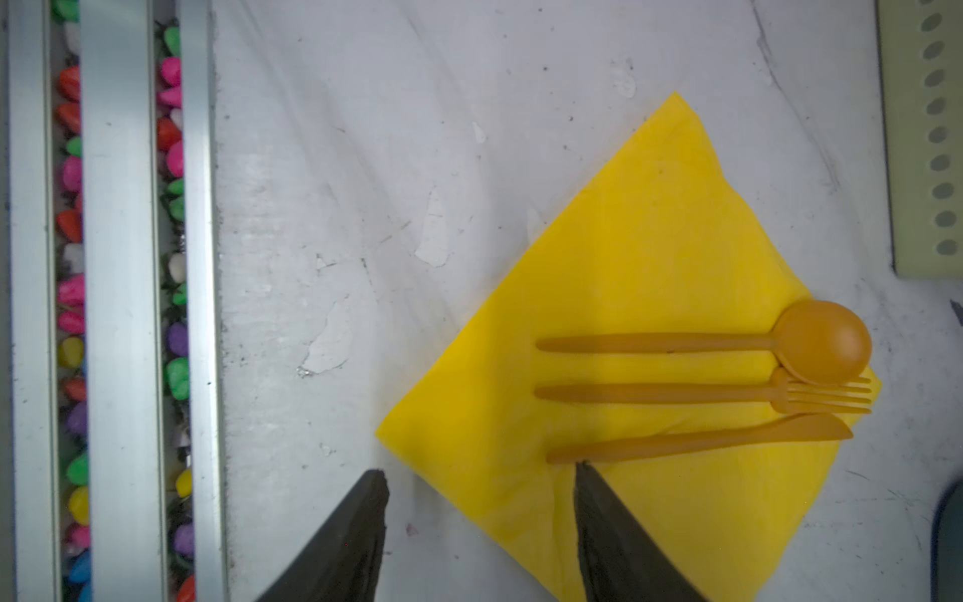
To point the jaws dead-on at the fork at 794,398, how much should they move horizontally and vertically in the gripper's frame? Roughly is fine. right by 0.17 m and down by 0.04 m
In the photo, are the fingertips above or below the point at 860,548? above
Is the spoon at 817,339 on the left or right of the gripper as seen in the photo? right
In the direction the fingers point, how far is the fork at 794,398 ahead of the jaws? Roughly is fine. 0.07 m
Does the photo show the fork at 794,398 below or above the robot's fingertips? above
